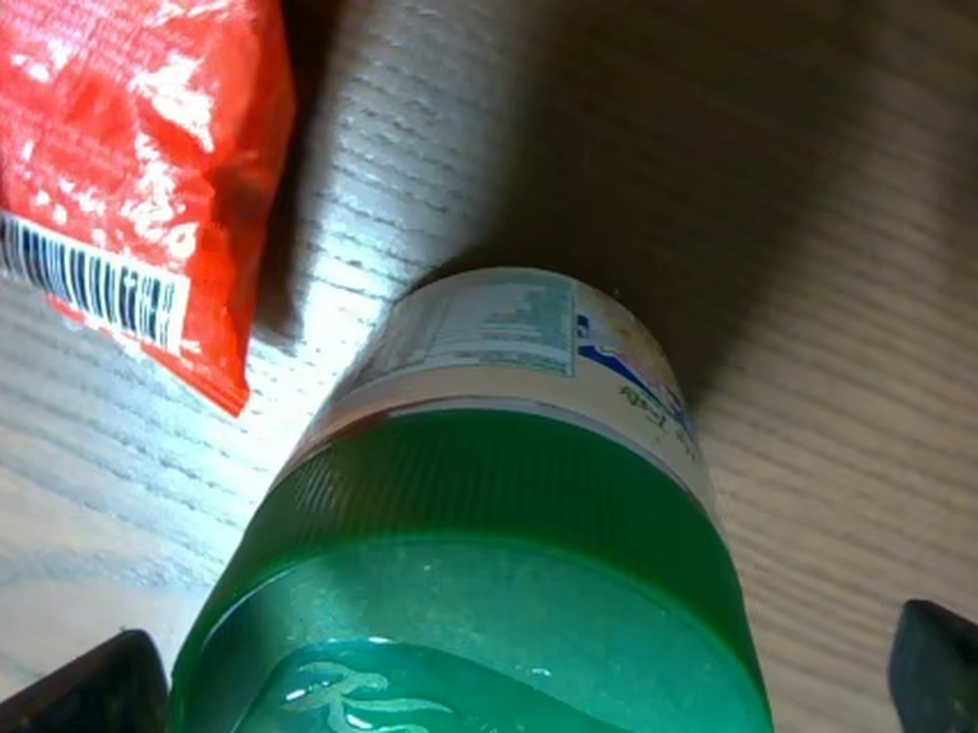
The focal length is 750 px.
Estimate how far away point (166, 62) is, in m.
0.10
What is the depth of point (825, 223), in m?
0.13
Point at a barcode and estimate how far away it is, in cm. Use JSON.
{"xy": [111, 287], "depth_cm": 11.7}
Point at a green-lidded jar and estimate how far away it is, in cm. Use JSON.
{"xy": [466, 663], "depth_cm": 7.3}
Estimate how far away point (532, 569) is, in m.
0.07
